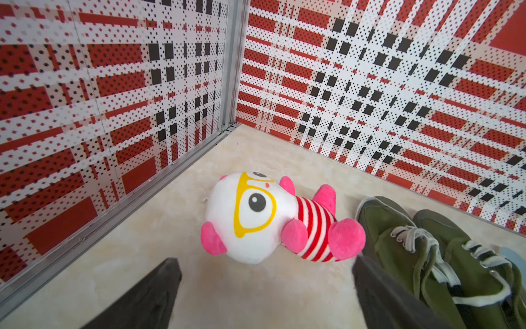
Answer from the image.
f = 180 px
Would a move to the left bring the gripper in line with the shoe at pixel (400, 246)?
[A] Yes
[B] No
B
I need the approach-axis distance from the fingertips to the shoe at pixel (400, 246).
[A] 2 in
[B] 3 in
[C] 5 in
[D] 1 in
C
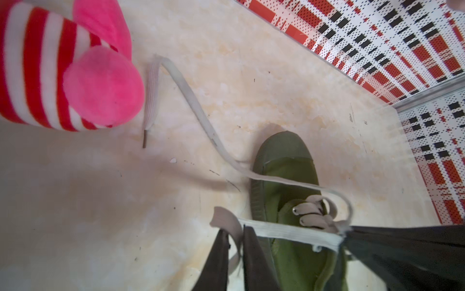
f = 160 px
Would a move to the left bring the gripper in line with the plush toy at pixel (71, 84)?
[A] No
[B] Yes
B
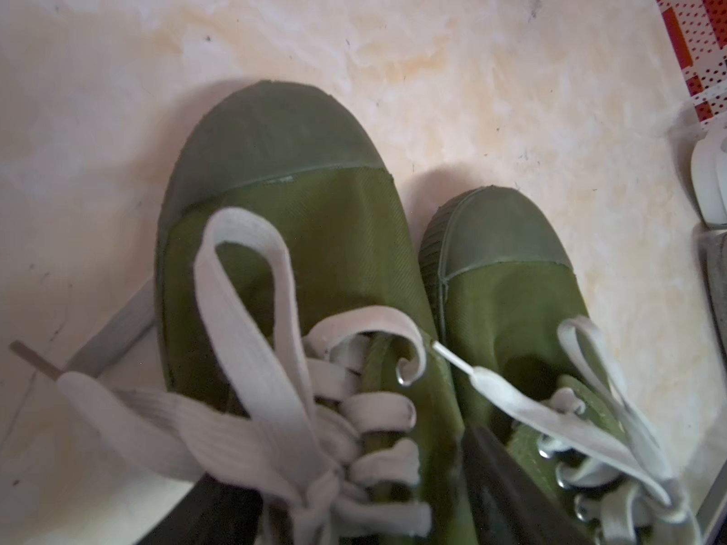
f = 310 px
Would a move to the left bring the gripper in line with the shoe at pixel (548, 436)?
[A] No
[B] Yes
A
